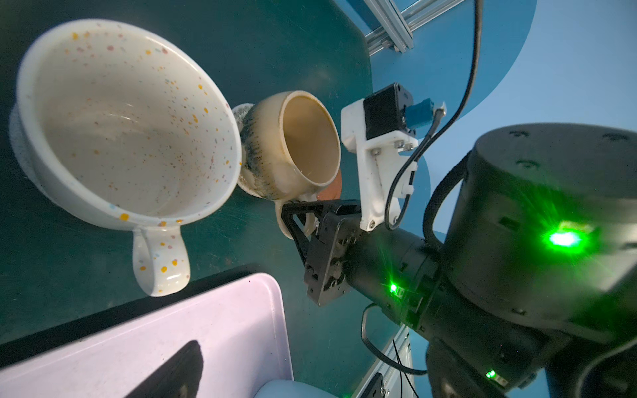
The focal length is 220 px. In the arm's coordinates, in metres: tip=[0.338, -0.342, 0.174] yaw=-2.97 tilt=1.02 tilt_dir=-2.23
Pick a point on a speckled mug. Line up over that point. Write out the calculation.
Speckled mug: pixel (127, 120)
Spot straight below the gripper: (171, 302)
Gap right in the image ≈ -0.044 m
Gap up in the image ≈ 0.133 m
Image right, in the arm's axes = (cos(yaw), sin(yaw)) = (cos(-2.97), sin(-2.97)) = (-0.985, -0.171)
Image up, in the arm's axes = (-sin(yaw), cos(yaw)) = (0.171, -0.985)
Move = gap right · image right + gap up · image up = -0.044 · (-0.985, -0.171) + 0.133 · (0.171, -0.985) = (0.066, -0.123) m
Goal = tip + move = (0.338, -0.342) + (0.066, -0.123) = (0.404, -0.465) m
Length of the move = √(0.066² + (-0.123)²) = 0.140 m
Lined up before moving (within 0.02 m)? 0.140 ≥ 0.02, so no
